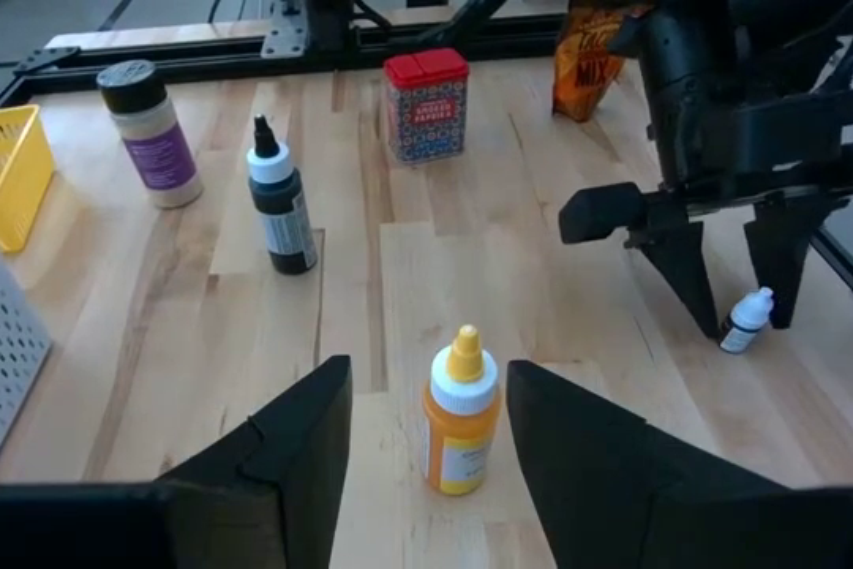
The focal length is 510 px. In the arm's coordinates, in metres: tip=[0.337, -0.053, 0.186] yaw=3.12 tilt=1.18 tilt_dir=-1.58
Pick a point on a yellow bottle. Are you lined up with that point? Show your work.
Yellow bottle: at (458, 414)
Where the gripper would land if it went straight down: below the picture
Gap right in the picture ~ 0.017 m
Gap up in the picture ~ 0.051 m
Picture right, in the arm's axes = (cos(yaw), sin(yaw)) = (cos(3.12), sin(3.12)) = (-1.000, 0.022)
Picture up, in the arm's axes = (-sin(yaw), cos(yaw)) = (-0.022, -1.000)
Move = gap right * picture right + gap up * picture up = 0.017 * (-1.000, 0.022) + 0.051 * (-0.022, -1.000) = (-0.018, -0.051) m
Target = tip + move = (0.337, -0.053) + (-0.018, -0.051) = (0.319, -0.104) m
Distance to move = sqrt((-0.018)**2 + (-0.051)**2) = 0.054 m
Lined up (within 0.02 m)? 0.054 >= 0.02, so no
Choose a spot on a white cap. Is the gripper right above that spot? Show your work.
White cap: at (272, 165)
Where the gripper would land if it went straight down: below the picture
Gap right in the picture ~ -0.084 m
Gap up in the picture ~ 0.218 m
Picture right, in the arm's axes = (cos(yaw), sin(yaw)) = (cos(3.12), sin(3.12)) = (-1.000, 0.022)
Picture up, in the arm's axes = (-sin(yaw), cos(yaw)) = (-0.022, -1.000)
Move = gap right * picture right + gap up * picture up = -0.084 * (-1.000, 0.022) + 0.218 * (-0.022, -1.000) = (0.079, -0.220) m
Target = tip + move = (0.337, -0.053) + (0.079, -0.220) = (0.416, -0.273) m
Distance to move = sqrt(0.079**2 + (-0.220)**2) = 0.234 m
Lined up (within 0.02 m)? 0.234 >= 0.02, so no
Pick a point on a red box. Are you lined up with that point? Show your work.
Red box: at (425, 108)
Where the gripper would land if it went straight down: below the picture
Gap right in the picture ~ 0.020 m
Gap up in the picture ~ 0.359 m
Picture right, in the arm's axes = (cos(yaw), sin(yaw)) = (cos(3.12), sin(3.12)) = (-1.000, 0.022)
Picture up, in the arm's axes = (-sin(yaw), cos(yaw)) = (-0.022, -1.000)
Move = gap right * picture right + gap up * picture up = 0.020 * (-1.000, 0.022) + 0.359 * (-0.022, -1.000) = (-0.028, -0.359) m
Target = tip + move = (0.337, -0.053) + (-0.028, -0.359) = (0.309, -0.412) m
Distance to move = sqrt((-0.028)**2 + (-0.359)**2) = 0.360 m
Lined up (within 0.02 m)? 0.360 >= 0.02, so no
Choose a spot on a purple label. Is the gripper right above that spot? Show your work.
Purple label: at (152, 135)
Where the gripper would land if it went straight down: below the picture
Gap right in the picture ~ -0.195 m
Gap up in the picture ~ 0.302 m
Picture right, in the arm's axes = (cos(yaw), sin(yaw)) = (cos(3.12), sin(3.12)) = (-1.000, 0.022)
Picture up, in the arm's axes = (-sin(yaw), cos(yaw)) = (-0.022, -1.000)
Move = gap right * picture right + gap up * picture up = -0.195 * (-1.000, 0.022) + 0.302 * (-0.022, -1.000) = (0.188, -0.306) m
Target = tip + move = (0.337, -0.053) + (0.188, -0.306) = (0.525, -0.359) m
Distance to move = sqrt(0.188**2 + (-0.306)**2) = 0.359 m
Lined up (within 0.02 m)? 0.359 >= 0.02, so no
